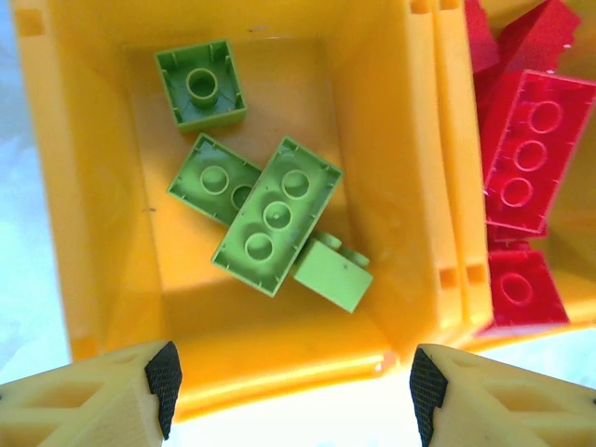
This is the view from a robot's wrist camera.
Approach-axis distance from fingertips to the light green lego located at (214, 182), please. 9 cm
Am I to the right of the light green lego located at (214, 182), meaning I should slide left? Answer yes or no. Yes
